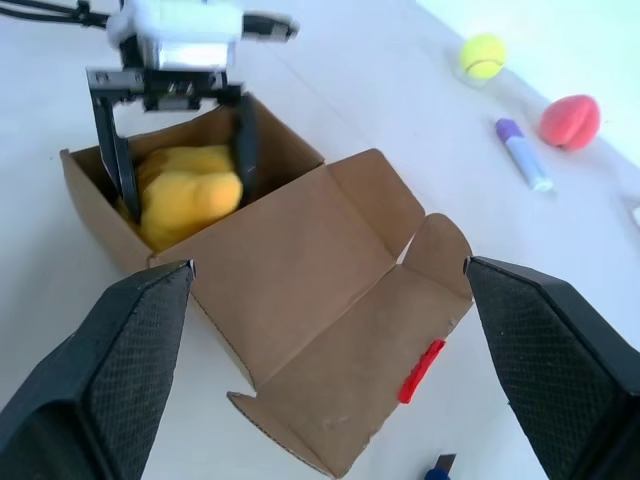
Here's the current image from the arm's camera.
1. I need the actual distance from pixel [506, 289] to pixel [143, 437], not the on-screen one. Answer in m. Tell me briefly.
Going straight from pixel [506, 289] to pixel [143, 437] covers 0.077 m.
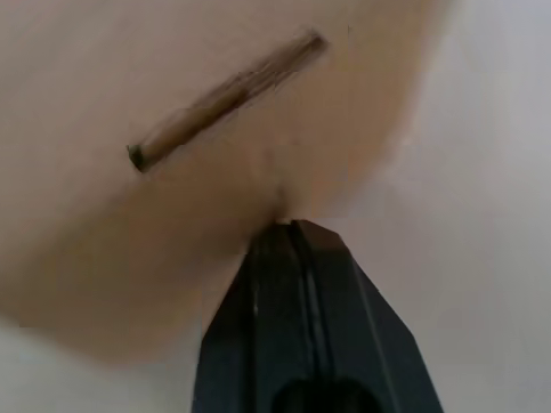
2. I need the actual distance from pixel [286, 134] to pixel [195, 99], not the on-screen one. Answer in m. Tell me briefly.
Going straight from pixel [286, 134] to pixel [195, 99] covers 0.016 m.
